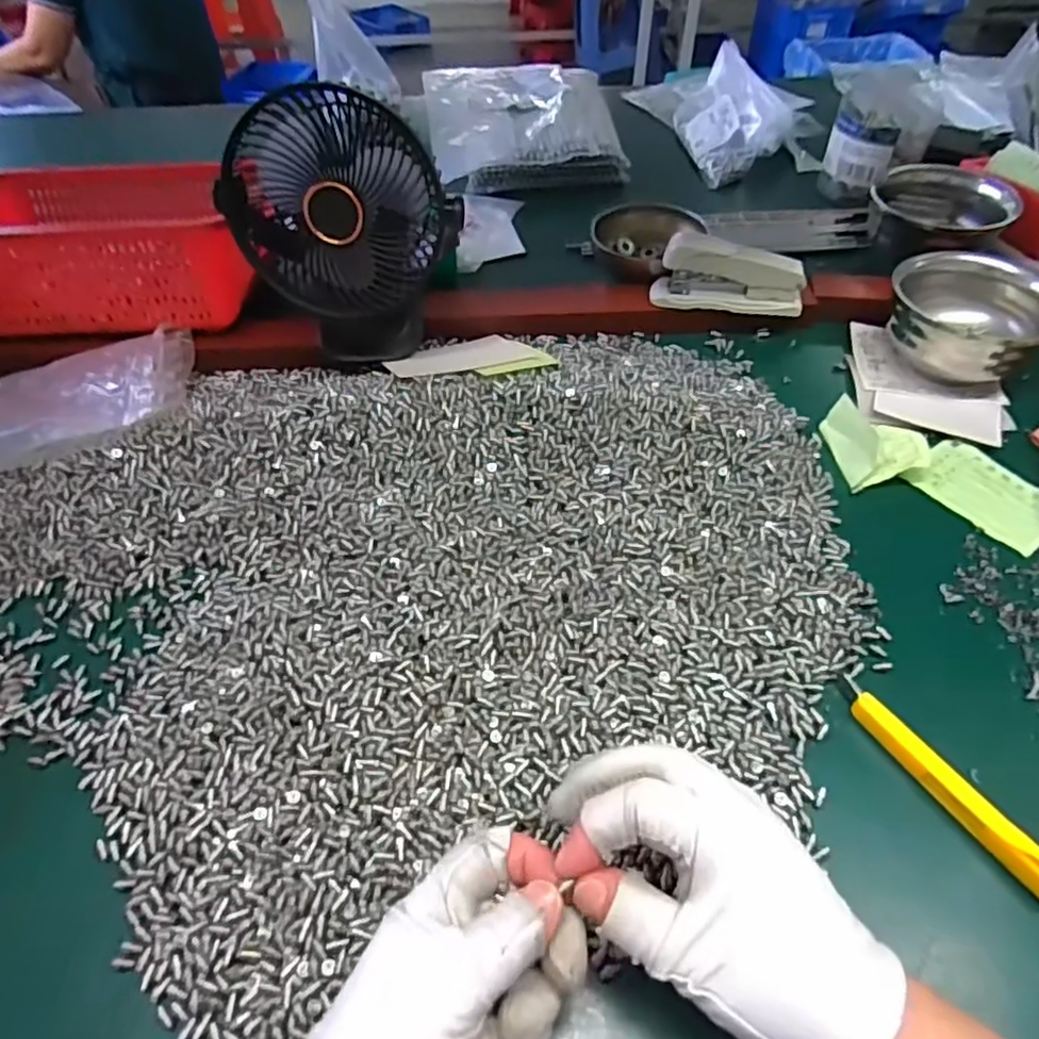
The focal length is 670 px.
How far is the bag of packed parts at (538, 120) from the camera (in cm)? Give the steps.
Opposite edges: (429, 140), (614, 124)
Real span: about 23.8 cm
Span in the image = sqrt((614 - 429)^2 + (140 - 124)^2) = 186 px
Distance from the camera = focal length * real span / span in the image = 670 * 23.8 / 186 = 85.7 cm
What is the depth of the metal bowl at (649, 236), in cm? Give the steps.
Opposite edges: (589, 232), (707, 232)
Real span: about 11.3 cm
Span in the image = 707 - 589 = 118 px
Distance from the camera = focal length * real span / span in the image = 670 * 11.3 / 118 = 64.2 cm
